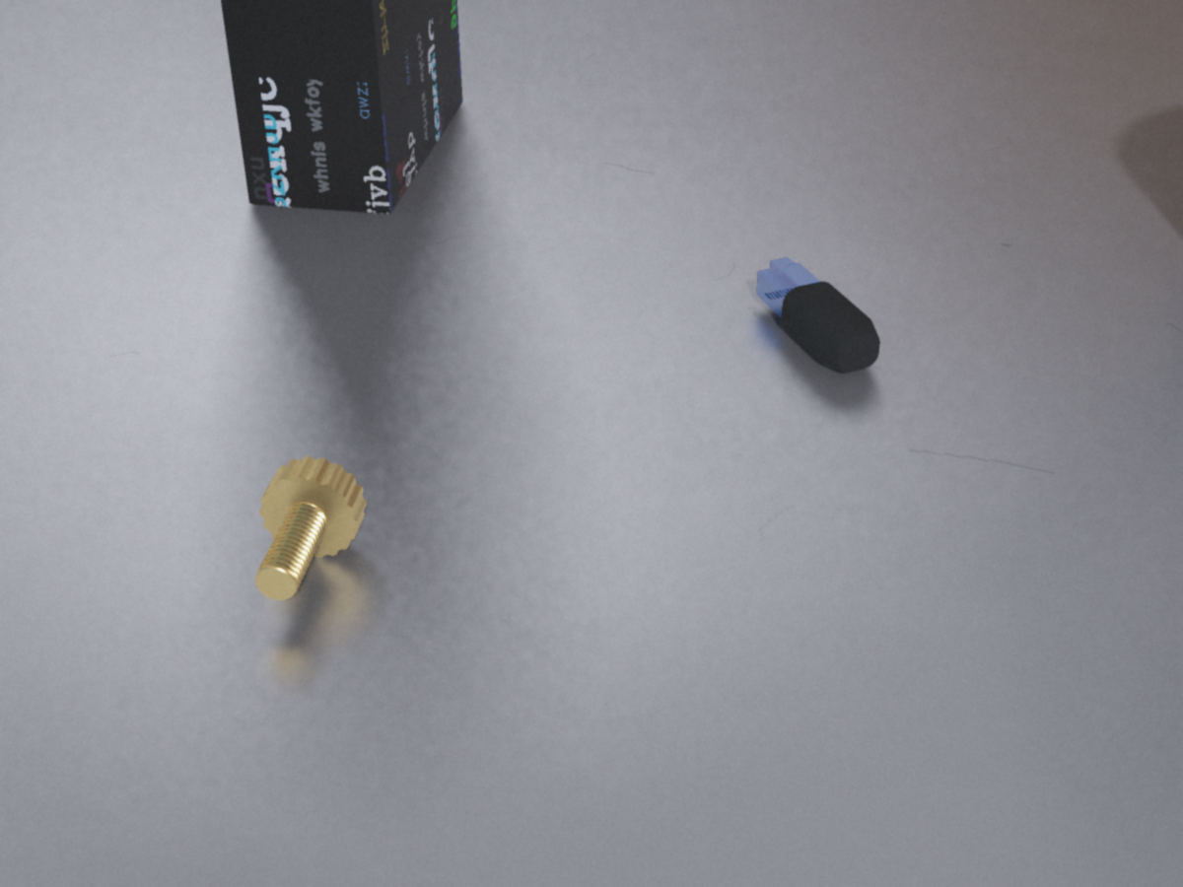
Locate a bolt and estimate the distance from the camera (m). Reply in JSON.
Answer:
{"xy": [306, 520], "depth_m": 0.288}

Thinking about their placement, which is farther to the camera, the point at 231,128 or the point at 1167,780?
the point at 231,128

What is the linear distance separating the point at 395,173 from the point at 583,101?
9.4 cm

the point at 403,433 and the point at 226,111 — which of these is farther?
the point at 226,111

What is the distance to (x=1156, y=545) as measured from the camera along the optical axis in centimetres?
30.1

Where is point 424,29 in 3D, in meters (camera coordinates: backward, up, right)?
(-0.445, 0.120, -0.048)

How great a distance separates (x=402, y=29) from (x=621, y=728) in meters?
0.24

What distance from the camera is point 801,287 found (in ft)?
1.20

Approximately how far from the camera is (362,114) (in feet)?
1.35

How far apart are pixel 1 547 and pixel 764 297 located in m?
0.18

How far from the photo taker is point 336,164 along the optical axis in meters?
0.42

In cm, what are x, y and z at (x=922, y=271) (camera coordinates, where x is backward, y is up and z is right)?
(-39.9, 4.5, 8.6)

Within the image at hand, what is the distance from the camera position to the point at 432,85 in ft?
1.51

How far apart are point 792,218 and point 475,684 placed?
20.3 cm

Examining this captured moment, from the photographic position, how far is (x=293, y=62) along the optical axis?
0.41 meters

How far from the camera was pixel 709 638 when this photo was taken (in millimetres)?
279

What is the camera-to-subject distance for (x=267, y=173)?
16.84 inches

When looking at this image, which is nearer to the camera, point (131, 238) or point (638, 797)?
point (638, 797)
